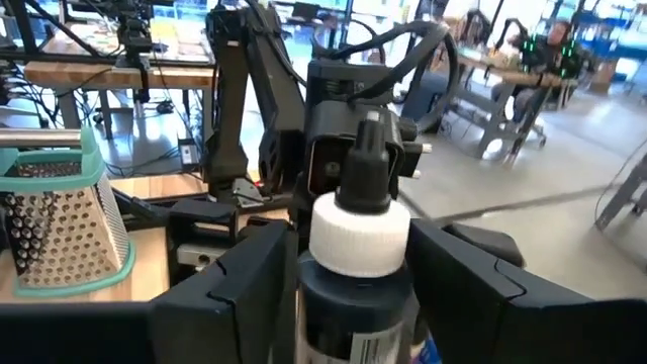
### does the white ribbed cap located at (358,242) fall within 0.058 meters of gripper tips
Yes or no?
Yes

